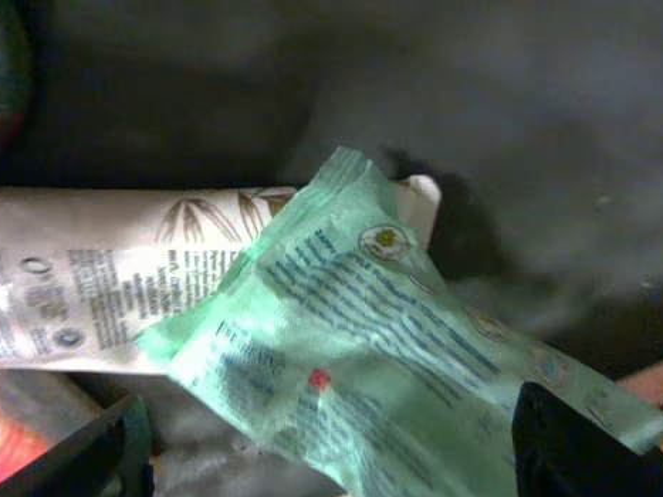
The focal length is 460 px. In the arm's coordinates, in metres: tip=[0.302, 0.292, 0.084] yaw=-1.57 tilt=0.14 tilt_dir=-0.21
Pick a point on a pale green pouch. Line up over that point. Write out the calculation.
Pale green pouch: pixel (334, 352)
Going straight down, the gripper lands at: (314, 375)
Offset right in the picture ≈ 0.004 m
Offset up in the picture ≈ 0.005 m
Picture right, in the arm's axes = (cos(yaw), sin(yaw)) = (cos(-1.57), sin(-1.57)) = (0.001, -1.000)
Picture up, in the arm's axes = (-sin(yaw), cos(yaw)) = (1.000, 0.001)
Move = offset right * picture right + offset up * picture up = 0.004 * (0.001, -1.000) + 0.005 * (1.000, 0.001) = (0.005, -0.004) m
Goal = tip + move = (0.302, 0.292) + (0.005, -0.004) = (0.307, 0.288) m
Distance to move = sqrt(0.005^2 + (-0.004)^2) = 0.006 m
Already lined up (within 0.02 m)? 0.006 < 0.02, so yes
